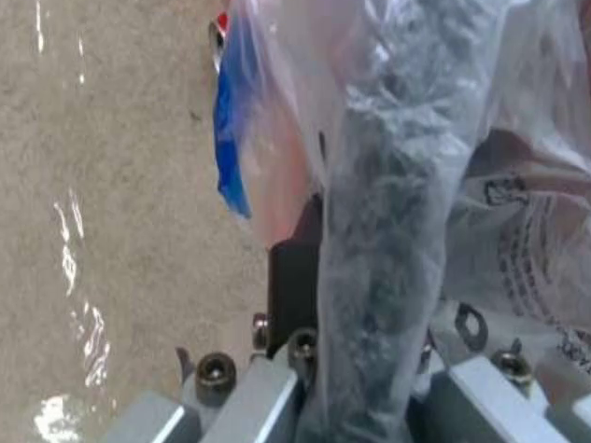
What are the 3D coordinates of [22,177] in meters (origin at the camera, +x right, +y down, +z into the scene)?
(-0.247, -0.030, 0.407)

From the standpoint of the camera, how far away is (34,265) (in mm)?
395

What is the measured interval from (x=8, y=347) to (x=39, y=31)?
22.6 cm

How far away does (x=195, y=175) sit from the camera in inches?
17.66

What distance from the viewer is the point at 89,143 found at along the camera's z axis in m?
0.428

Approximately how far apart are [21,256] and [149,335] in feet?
0.402

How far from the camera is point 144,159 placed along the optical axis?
1.439 feet

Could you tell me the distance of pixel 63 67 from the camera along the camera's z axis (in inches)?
17.13

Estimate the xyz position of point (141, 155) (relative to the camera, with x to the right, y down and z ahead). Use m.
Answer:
(-0.149, -0.048, 0.439)

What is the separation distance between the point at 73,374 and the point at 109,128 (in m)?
0.174

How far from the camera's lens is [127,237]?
1.380ft

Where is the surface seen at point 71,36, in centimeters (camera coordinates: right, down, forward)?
(-22.0, -13.6, 44.3)

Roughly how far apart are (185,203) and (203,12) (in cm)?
15.9

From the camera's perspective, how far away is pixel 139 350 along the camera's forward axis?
0.405 metres

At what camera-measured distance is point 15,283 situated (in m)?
0.389

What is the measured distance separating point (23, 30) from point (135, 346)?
0.828ft

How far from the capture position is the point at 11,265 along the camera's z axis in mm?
391

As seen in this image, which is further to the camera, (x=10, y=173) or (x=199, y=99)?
(x=199, y=99)

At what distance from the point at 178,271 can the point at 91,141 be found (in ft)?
0.409
